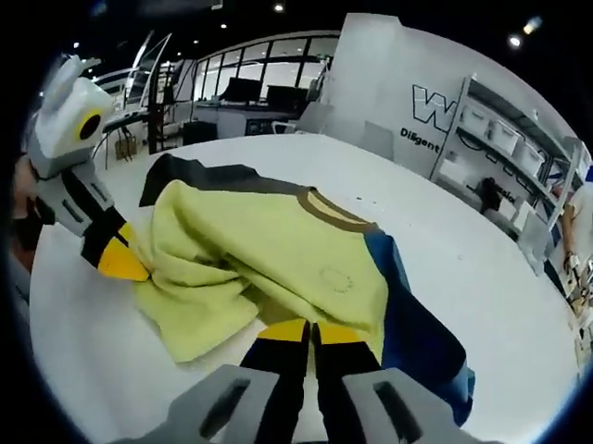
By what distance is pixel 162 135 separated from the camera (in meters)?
2.723

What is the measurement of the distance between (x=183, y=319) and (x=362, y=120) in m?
2.615

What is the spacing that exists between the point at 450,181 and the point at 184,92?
6018 mm

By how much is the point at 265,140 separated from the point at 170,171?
0.436 metres

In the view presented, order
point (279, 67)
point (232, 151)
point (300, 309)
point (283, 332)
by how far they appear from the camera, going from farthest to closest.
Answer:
point (279, 67), point (232, 151), point (300, 309), point (283, 332)

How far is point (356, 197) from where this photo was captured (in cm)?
37.0

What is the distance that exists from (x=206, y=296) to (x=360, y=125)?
2.583 meters

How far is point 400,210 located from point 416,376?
338mm

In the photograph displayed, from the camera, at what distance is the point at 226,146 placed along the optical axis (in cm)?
49.3

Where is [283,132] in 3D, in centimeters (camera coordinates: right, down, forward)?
(-27.8, -112.8, 202.0)

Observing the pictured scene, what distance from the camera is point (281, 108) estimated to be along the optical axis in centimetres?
220.5

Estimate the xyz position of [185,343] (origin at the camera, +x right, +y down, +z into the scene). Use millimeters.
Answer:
(-89, 82, 104)

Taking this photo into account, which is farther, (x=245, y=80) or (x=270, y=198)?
(x=245, y=80)

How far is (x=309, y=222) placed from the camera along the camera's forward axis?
0.841ft

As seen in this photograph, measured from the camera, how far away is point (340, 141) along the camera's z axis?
909 millimetres

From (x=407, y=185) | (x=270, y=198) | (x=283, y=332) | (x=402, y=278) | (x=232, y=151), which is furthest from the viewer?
(x=407, y=185)

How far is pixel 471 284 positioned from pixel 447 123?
2.390 metres

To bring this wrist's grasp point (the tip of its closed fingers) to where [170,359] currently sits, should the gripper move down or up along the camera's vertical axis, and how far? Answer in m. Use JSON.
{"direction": "down", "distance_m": 0.036}

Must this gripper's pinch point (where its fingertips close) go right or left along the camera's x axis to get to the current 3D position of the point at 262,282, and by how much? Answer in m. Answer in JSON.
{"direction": "left", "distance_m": 0.046}

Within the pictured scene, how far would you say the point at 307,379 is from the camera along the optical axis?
10.9 centimetres

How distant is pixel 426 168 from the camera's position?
1.995 metres

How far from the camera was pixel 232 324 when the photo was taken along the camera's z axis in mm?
128

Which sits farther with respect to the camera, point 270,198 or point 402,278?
point 270,198

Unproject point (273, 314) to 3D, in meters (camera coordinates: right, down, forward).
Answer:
(-0.027, 0.067, 0.145)

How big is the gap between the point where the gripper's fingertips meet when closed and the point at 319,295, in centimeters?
2.3

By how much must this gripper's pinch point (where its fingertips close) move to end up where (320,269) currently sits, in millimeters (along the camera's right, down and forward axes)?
(1, -19, 53)
